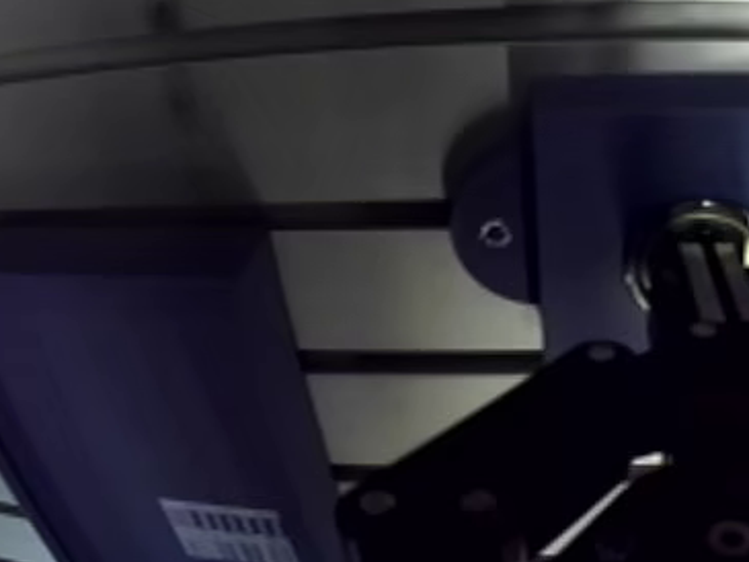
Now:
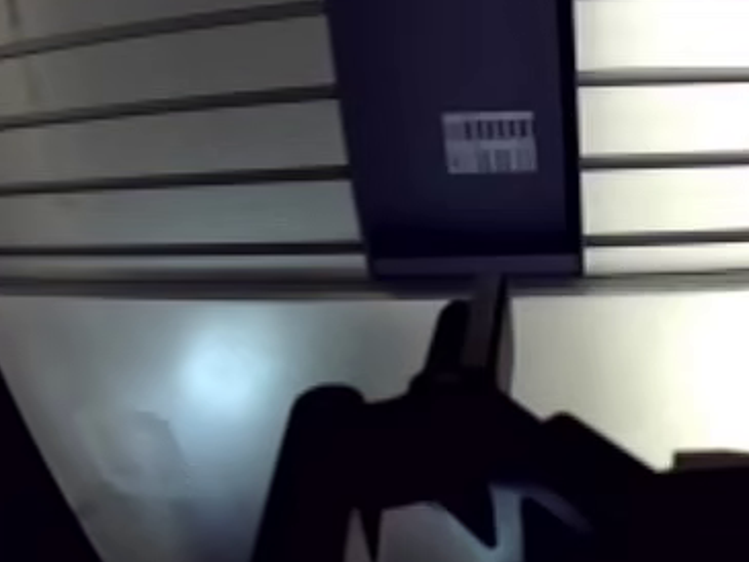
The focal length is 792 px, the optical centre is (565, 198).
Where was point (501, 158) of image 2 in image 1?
[250, 551]
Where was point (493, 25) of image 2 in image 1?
[189, 408]
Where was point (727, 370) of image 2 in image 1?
out of view
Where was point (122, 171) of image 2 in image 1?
out of view
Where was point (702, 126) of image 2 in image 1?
hidden
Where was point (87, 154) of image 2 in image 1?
out of view
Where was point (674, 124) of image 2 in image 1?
hidden
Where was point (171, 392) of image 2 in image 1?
out of view
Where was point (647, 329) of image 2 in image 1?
out of view
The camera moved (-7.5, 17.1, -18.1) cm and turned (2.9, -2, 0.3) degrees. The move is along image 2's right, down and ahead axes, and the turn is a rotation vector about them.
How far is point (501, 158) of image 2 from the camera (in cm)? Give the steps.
Match in image 1: (250, 551)
Lens distortion: too large to triangulate
Depth by eye ≈ 44.1 cm
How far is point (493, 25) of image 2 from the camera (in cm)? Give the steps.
Match in image 1: (189, 408)
Lens distortion: too large to triangulate
Depth by eye ≈ 40.9 cm
